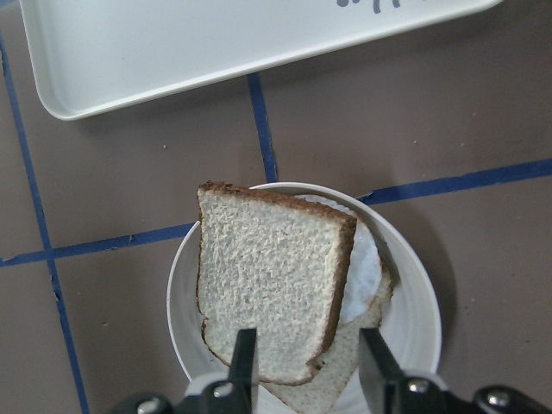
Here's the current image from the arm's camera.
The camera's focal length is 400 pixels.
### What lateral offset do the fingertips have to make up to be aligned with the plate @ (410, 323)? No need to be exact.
Best guess: 8 cm right.

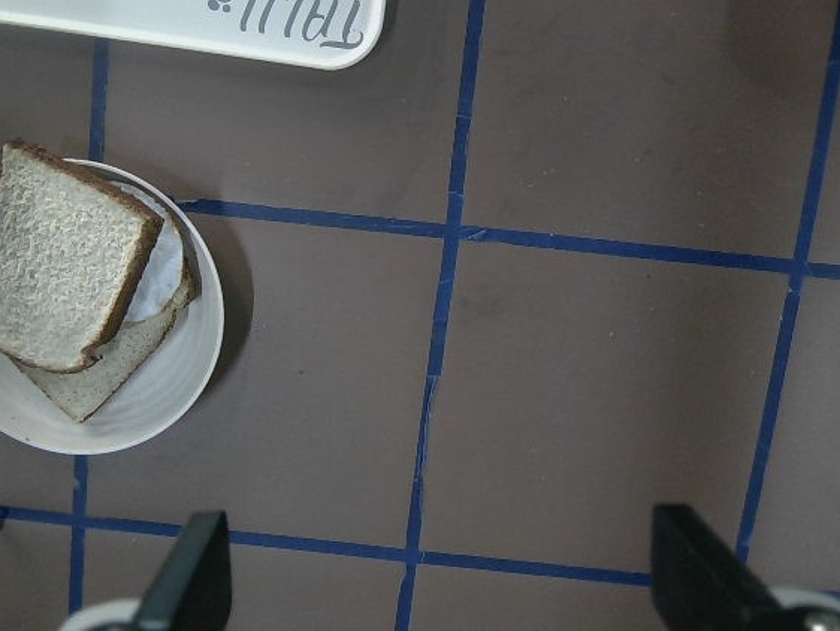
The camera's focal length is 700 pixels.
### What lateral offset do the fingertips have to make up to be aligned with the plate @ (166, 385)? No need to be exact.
Best guess: 17 cm left.

